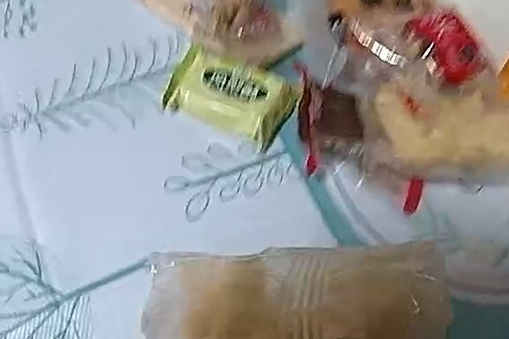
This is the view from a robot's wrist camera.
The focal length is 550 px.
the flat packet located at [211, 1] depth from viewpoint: 29.4 cm
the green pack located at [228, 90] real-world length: 7.3 cm
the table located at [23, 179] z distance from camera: 27.3 cm
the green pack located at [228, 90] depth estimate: 30.1 cm
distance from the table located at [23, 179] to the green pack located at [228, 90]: 12.6 cm
